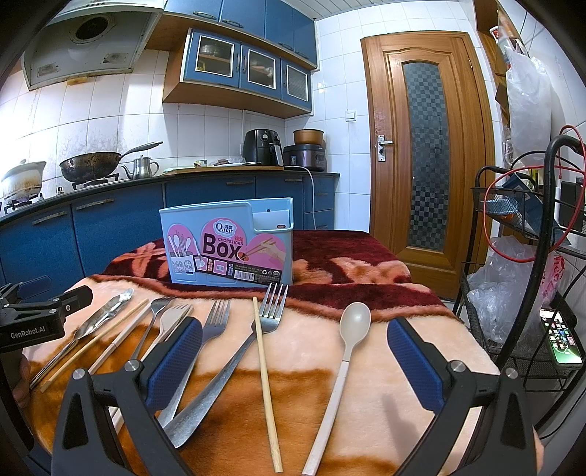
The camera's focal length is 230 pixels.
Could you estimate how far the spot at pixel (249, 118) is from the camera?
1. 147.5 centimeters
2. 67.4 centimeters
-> 1. 147.5 centimeters
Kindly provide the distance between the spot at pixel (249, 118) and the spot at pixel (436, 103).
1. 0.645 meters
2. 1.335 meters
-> 2. 1.335 meters
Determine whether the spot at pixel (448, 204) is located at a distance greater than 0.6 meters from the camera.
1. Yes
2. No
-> 1. Yes
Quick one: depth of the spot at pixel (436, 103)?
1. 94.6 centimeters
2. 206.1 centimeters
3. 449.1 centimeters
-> 1. 94.6 centimeters
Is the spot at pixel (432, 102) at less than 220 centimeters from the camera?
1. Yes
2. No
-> 1. Yes
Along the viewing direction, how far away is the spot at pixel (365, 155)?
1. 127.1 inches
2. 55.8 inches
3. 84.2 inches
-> 2. 55.8 inches
